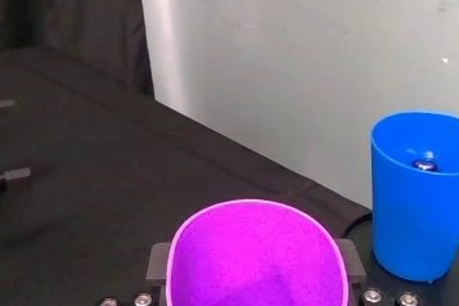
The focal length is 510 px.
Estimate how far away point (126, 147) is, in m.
0.590
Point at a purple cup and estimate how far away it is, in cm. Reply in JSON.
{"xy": [257, 278], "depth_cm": 16.9}
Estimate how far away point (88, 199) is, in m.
0.507
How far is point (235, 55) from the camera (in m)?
0.978
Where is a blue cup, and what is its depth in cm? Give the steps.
Position in the image: (431, 158)
Opposite edges: (382, 265), (446, 115)
Span in pixels = sqrt((446 - 382)^2 + (265 - 115)^2) = 163 px
True span: about 9.4 cm
Depth = focal length * true span / span in pixels = 510 * 9.4 / 163 = 29.4 cm
